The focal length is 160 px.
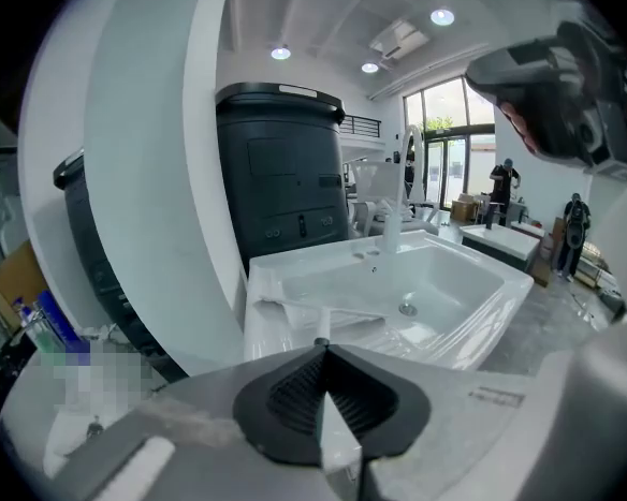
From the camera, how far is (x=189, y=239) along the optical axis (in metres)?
0.218

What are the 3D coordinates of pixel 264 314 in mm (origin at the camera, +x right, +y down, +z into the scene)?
(-86, 112, 265)

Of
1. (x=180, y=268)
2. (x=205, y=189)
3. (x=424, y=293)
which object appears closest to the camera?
(x=180, y=268)

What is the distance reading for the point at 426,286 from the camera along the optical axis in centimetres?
51.5

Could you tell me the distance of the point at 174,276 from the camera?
22.4 centimetres

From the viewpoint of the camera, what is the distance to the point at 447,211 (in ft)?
14.014

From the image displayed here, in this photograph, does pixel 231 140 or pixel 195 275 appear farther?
pixel 231 140

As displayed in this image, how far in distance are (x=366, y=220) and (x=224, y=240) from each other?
0.797m

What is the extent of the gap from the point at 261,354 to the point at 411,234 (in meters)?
0.647

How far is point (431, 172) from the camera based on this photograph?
4598 millimetres

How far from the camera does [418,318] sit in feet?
1.368

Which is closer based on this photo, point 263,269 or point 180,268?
point 180,268

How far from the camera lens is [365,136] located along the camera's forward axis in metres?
5.364

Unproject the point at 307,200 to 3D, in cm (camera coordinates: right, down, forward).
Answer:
(-2.2, -18.6, 58.4)

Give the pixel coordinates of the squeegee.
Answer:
[332, 312]

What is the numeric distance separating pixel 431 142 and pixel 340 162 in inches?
246.27

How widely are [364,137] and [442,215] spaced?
13.082 feet

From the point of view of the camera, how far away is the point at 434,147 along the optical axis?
4174mm
